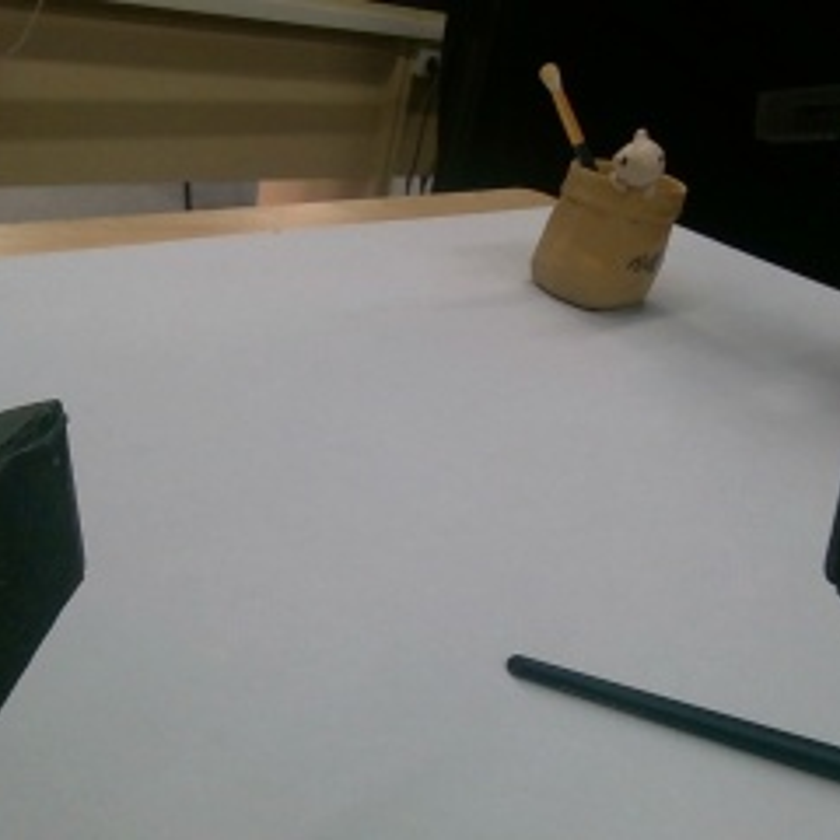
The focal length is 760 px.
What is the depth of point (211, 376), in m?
0.323
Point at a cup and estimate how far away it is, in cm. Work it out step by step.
Location: (603, 239)
Edges: (579, 306), (622, 192)
Apparent size = sqrt((622 - 579)^2 + (306 - 192)^2) = 122 px
True size ≈ 7.0 cm
Distance = focal length * true size / apparent size = 760 * 7.0 / 122 = 43.6 cm
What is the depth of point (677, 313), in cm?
49.1
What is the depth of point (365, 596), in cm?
23.0
